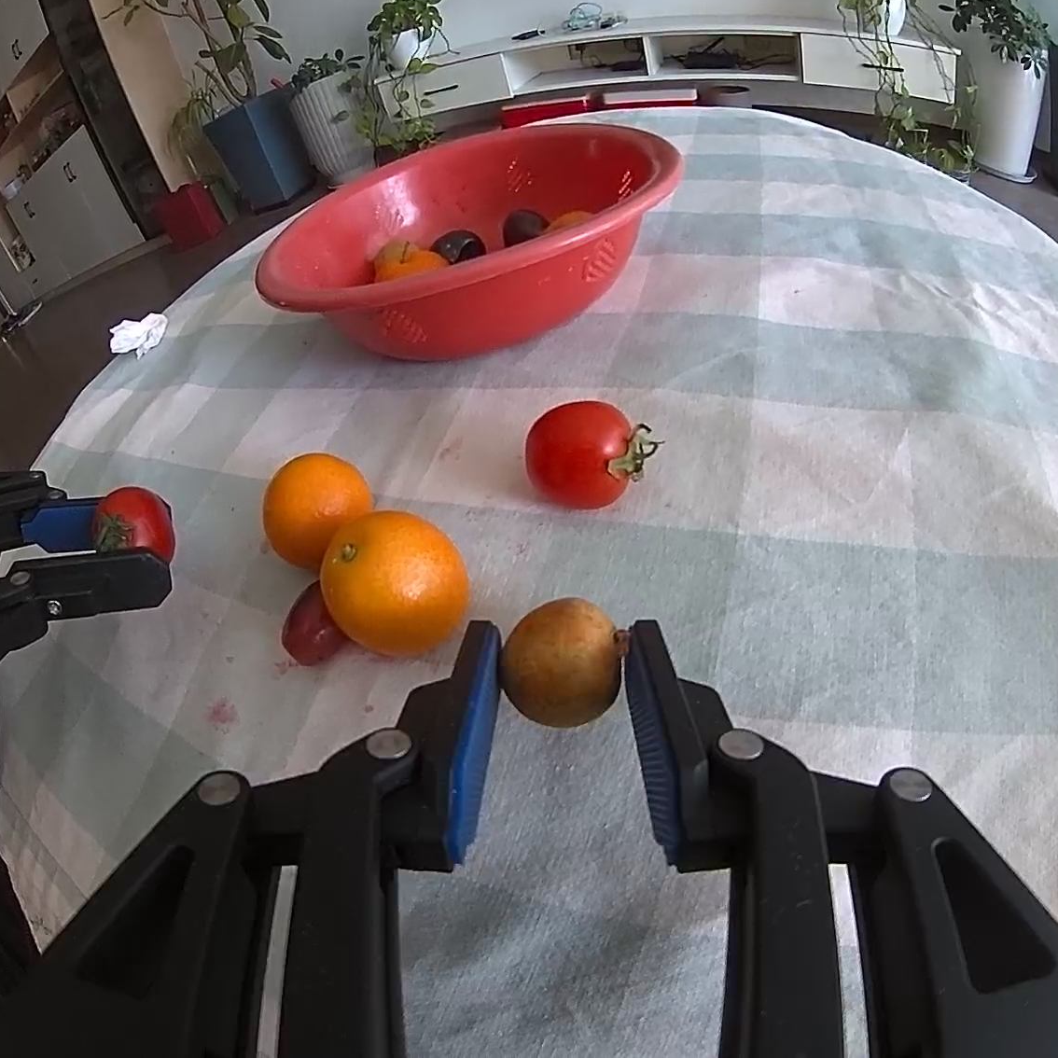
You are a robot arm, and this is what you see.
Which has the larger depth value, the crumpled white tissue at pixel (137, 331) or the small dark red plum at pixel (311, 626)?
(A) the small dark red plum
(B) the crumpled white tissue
(B)
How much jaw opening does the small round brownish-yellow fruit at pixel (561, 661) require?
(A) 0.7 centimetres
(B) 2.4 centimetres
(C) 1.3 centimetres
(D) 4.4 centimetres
(B)
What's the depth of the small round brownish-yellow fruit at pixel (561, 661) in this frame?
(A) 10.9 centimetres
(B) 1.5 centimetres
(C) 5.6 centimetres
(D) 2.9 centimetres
(A)
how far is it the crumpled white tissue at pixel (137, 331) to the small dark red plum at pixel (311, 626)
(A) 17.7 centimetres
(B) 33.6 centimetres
(B)
